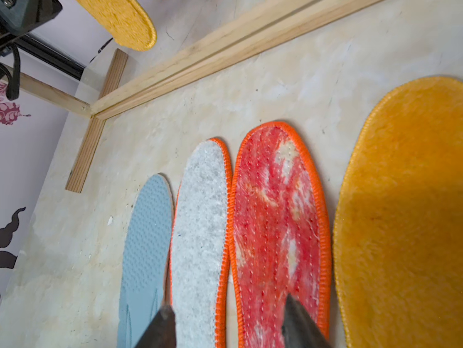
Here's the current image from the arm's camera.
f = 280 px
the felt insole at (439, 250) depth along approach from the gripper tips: 0.031 meters
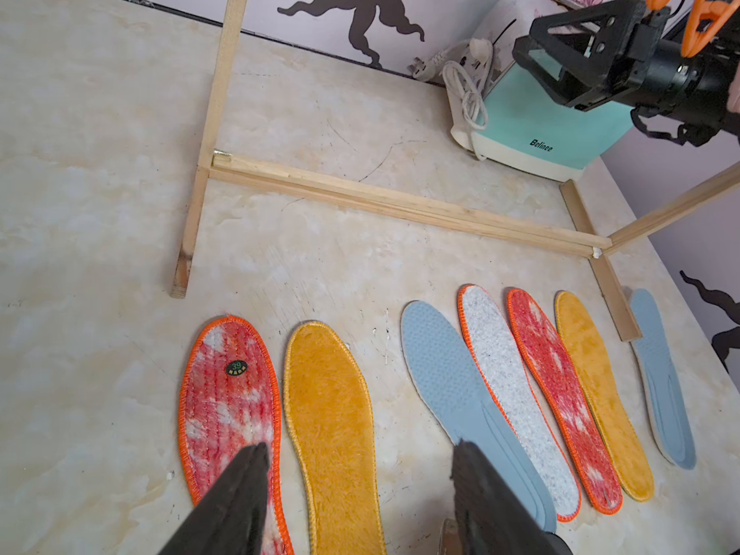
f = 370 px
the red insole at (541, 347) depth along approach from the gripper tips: 0.299 meters
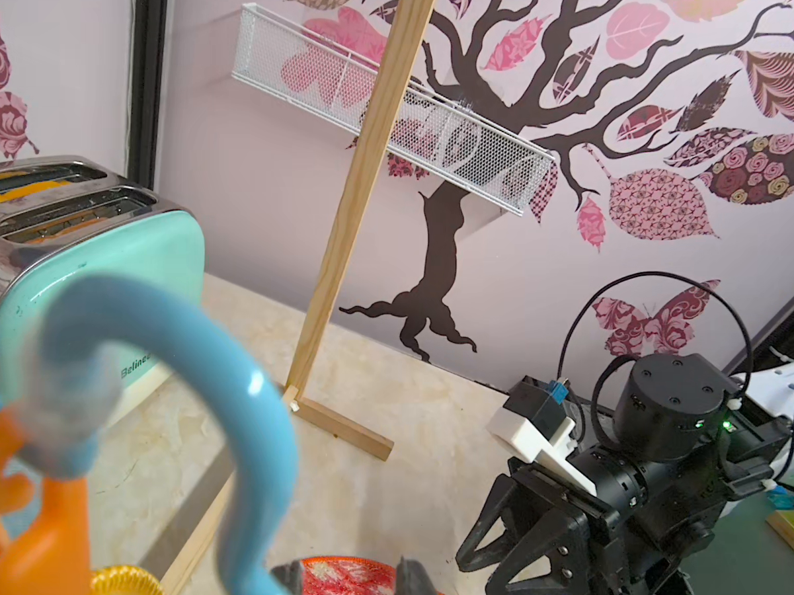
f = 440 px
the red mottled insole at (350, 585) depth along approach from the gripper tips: 0.208 meters
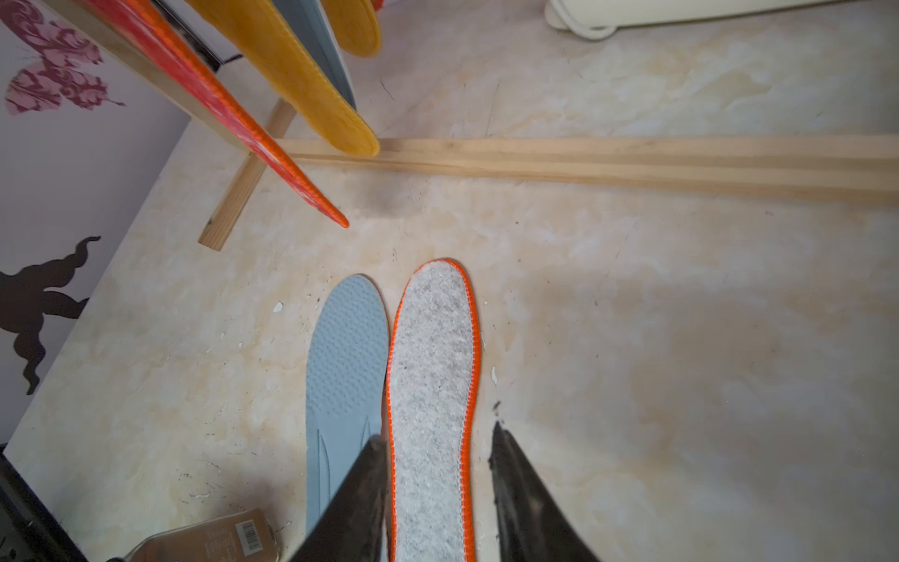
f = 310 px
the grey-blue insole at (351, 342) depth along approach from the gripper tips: 0.158 meters
